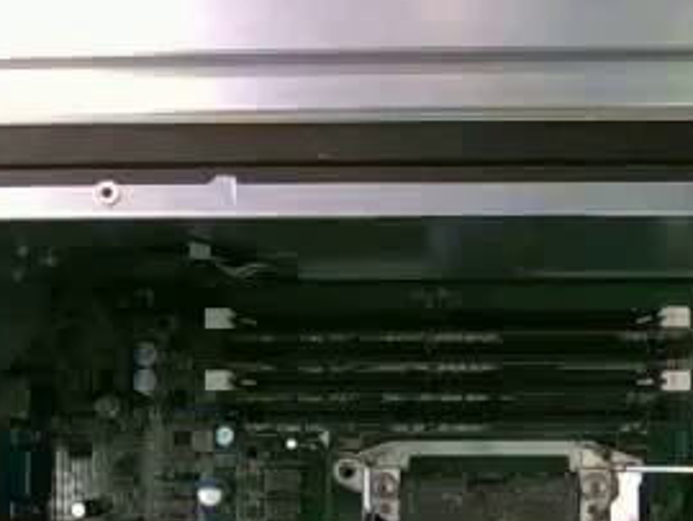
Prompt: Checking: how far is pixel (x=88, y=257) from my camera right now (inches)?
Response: 12.0 in or so.

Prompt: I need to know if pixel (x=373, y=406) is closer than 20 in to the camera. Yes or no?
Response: Yes.

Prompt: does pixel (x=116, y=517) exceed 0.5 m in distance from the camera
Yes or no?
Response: No.

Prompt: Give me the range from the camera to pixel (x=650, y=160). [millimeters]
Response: It's roughly 193 mm from the lens.

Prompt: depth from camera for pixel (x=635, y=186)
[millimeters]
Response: Depth: 193 mm.

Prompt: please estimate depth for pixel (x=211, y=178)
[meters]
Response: It's roughly 0.201 m from the lens.

